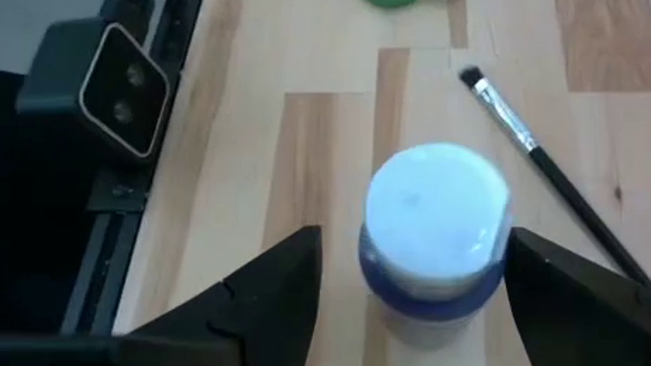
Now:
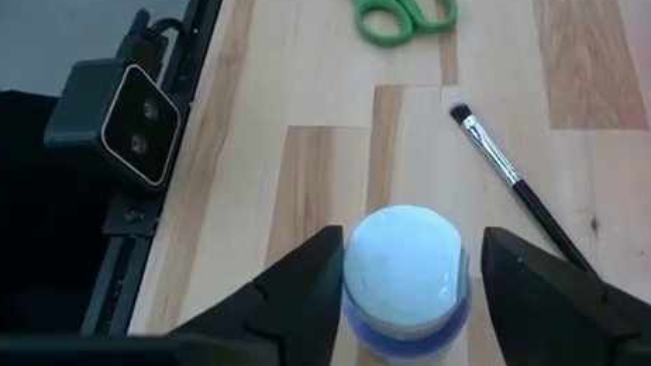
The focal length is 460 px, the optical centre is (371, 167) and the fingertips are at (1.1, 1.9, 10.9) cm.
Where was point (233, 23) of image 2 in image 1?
out of view
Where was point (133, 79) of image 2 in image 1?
[114, 40]
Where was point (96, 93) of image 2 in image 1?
[74, 55]
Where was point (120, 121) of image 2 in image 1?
[101, 86]
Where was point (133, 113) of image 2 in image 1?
[115, 77]
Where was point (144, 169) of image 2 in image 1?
[130, 139]
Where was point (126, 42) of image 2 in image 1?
[107, 3]
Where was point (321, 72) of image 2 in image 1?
[321, 36]
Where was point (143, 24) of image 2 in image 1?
out of view
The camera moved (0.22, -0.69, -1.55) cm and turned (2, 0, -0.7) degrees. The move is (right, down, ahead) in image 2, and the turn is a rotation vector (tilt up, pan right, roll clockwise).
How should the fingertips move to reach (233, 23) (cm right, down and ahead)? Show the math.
Same point in image 1: out of view, so can't triangulate
Estimated depth ≈ 27.1 cm
Right of the camera = (x - centre x) * depth / focal length = (233 - 371) * 27.1 / 460 = -8.1 cm
Down from the camera = (y - centre y) * depth / focal length = (23 - 167) * 27.1 / 460 = -8.5 cm
Offset = (right, down, depth) - fingertips = (-8.1, -8.5, 27.1) - (1.1, 1.9, 10.9) = (-9.2, -10.4, 16.2) cm
Between the fingers? no
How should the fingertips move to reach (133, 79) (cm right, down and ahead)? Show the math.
Same point in image 1: (114, 40)
Lens distortion: small
Corrected for the turn = (114, 40) rotated by (-2, 0, 0.7) degrees = (118, 54)
Disparity in y = 54 - 79 = -25 px
Pixels from centre = 54 - 167 = -113 px
Depth = (focal length * move down - pixels from centre * move ahead) / disparity = (460 * (-0.69) - (-113) * (-1.55)) / (-25) = (-317.4 - 175.15) / (-25) = -492.55 / (-25) = 19.7 cm
Right of the camera = (x - centre x) * depth / focal length = (133 - 371) * 19.7 / 460 = -10.2 cm
Down from the camera = (y - centre y) * depth / focal length = (79 - 167) * 19.7 / 460 = -3.8 cm
Offset = (right, down, depth) - fingertips = (-10.2, -3.8, 19.7) - (1.1, 1.9, 10.9) = (-11.3, -5.7, 8.8) cm
Between the fingers? no
